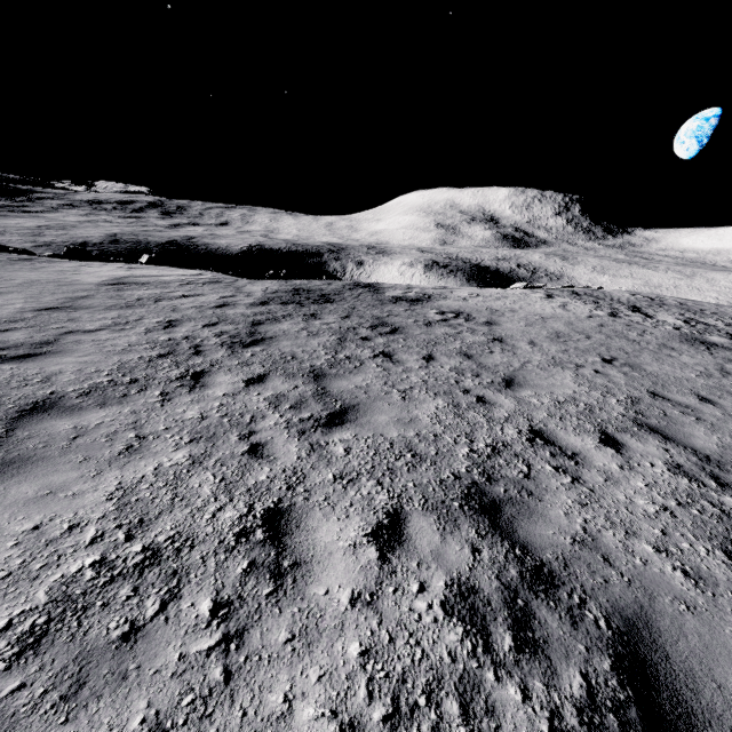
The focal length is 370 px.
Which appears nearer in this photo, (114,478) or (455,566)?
(455,566)

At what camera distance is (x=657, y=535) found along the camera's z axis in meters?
3.69

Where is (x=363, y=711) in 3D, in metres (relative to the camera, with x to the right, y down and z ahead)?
(-0.02, 1.89, 2.00)

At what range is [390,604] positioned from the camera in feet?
8.62

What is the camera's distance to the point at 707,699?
2275 millimetres

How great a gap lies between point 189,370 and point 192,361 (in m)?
0.45

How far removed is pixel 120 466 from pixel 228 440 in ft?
3.75

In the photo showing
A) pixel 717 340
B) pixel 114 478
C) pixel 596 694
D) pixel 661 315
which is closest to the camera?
pixel 596 694

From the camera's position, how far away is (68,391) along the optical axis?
17.9ft

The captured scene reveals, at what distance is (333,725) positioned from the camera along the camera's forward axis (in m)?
1.93

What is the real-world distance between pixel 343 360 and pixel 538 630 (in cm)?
607

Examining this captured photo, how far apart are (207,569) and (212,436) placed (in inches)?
85.7

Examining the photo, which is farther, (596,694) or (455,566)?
(455,566)

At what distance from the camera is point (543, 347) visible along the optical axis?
1064 centimetres

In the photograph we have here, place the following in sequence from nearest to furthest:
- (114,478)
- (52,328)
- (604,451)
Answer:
(114,478) → (604,451) → (52,328)

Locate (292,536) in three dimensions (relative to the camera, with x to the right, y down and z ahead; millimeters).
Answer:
(-640, 1484, 3176)

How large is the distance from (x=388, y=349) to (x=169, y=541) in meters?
6.73

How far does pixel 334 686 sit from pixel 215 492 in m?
2.13

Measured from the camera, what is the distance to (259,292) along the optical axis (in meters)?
14.9

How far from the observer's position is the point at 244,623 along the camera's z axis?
242 cm

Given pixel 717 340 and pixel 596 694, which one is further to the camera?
pixel 717 340

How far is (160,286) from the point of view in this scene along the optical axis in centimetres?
1427

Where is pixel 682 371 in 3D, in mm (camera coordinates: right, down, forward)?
(8249, 134, 9547)
